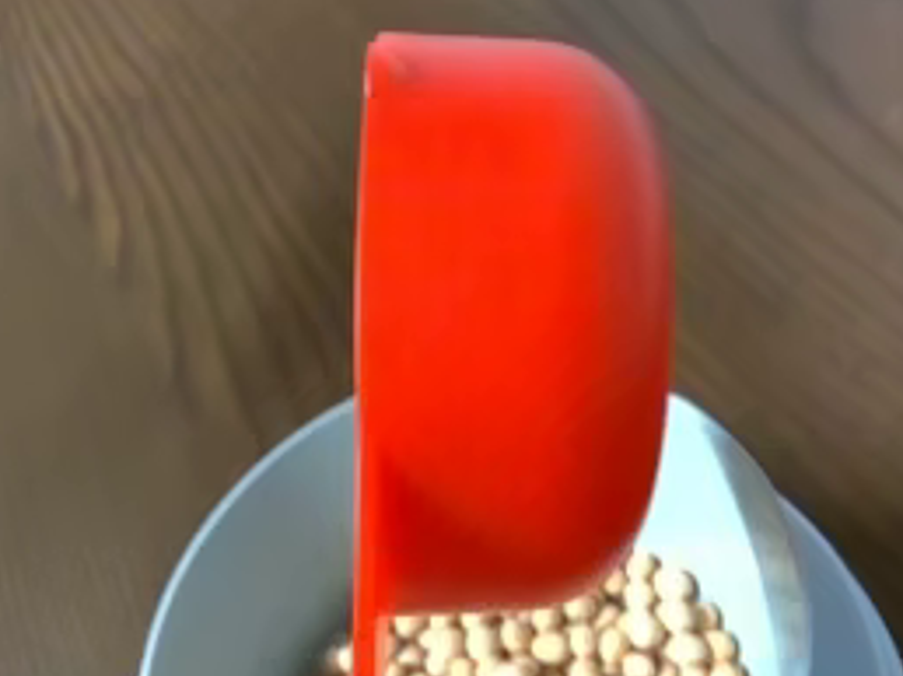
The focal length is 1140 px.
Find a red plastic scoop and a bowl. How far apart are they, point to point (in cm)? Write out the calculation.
Red plastic scoop: pixel (512, 281), depth: about 9.7 cm
Bowl: pixel (253, 607), depth: about 23.7 cm
Gap across the image: about 5.4 cm
Depth gap = 23.7 - 9.7 = 14.0 cm
Distance = sqrt(gap across the image^2 + depth gap^2) = sqrt(5.4^2 + 14.0^2) = 15.0 cm
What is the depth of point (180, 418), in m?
0.386
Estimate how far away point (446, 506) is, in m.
0.098
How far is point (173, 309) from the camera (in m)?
0.421
